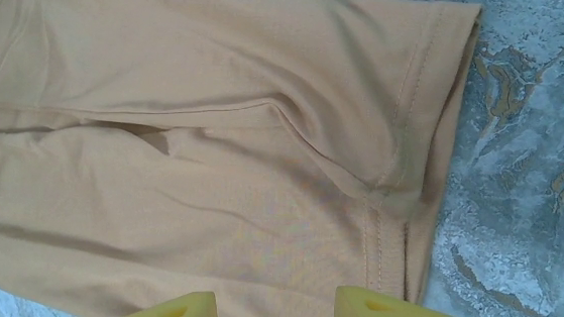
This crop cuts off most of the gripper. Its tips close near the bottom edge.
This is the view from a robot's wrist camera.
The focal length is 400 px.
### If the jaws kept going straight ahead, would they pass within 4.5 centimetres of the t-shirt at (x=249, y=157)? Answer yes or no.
Yes.

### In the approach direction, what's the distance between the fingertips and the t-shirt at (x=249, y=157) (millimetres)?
114

